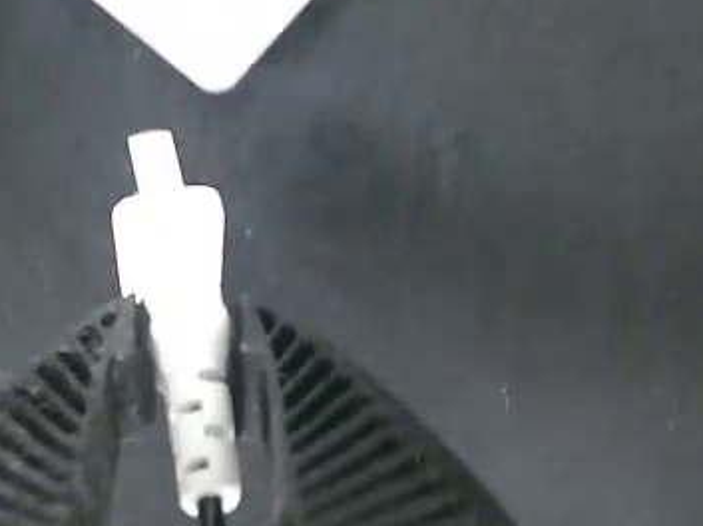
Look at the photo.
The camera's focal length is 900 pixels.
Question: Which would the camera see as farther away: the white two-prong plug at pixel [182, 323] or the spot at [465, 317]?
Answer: The spot at [465, 317] is the more distant one.

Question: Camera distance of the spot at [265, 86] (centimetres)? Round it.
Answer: The camera is 15 cm from the spot at [265, 86].

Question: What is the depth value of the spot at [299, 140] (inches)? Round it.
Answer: Depth: 6 in.

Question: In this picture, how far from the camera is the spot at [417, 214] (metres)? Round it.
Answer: Looks like 0.16 m.

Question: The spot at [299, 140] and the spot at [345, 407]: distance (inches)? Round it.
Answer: Estimated: 2 in.

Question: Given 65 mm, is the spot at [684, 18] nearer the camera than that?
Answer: No

